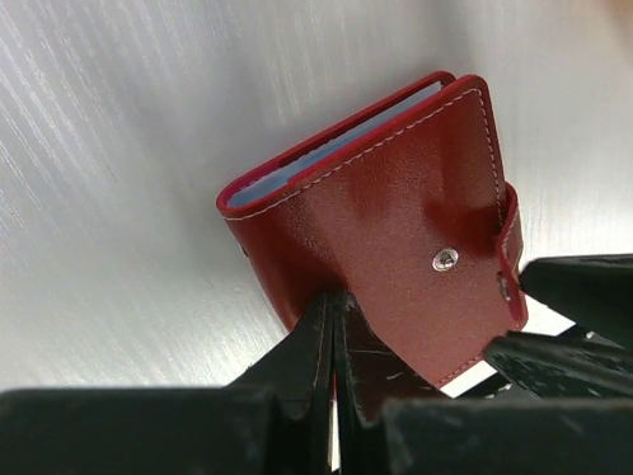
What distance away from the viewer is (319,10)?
0.397ft

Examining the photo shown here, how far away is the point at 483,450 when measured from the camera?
0.101ft

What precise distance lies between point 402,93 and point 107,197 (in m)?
0.082

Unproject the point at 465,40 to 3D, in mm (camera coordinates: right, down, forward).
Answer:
(43, -57, 142)

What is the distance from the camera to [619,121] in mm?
186

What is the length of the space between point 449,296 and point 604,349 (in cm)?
5.4

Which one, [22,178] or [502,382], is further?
[502,382]

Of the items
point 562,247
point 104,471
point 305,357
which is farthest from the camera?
point 562,247

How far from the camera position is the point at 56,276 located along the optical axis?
0.123 metres

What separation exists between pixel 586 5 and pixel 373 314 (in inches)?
4.72

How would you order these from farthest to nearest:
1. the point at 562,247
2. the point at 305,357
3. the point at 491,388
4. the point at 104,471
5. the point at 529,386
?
1. the point at 491,388
2. the point at 562,247
3. the point at 529,386
4. the point at 305,357
5. the point at 104,471

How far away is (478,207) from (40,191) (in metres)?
0.113

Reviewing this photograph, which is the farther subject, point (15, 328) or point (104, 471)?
point (15, 328)

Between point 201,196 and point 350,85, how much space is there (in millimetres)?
49

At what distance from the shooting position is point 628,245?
22.8cm

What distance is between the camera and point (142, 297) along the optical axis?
135 millimetres

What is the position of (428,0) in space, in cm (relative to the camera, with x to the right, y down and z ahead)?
(3.0, -6.4, 13.2)

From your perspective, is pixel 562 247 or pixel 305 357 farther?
pixel 562 247

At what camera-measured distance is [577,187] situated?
193 mm

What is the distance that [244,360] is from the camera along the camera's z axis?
160 millimetres

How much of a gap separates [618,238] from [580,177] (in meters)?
0.052

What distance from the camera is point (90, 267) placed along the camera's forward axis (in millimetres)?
125

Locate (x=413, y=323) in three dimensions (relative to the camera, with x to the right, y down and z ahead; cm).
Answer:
(3.1, 2.7, 15.7)
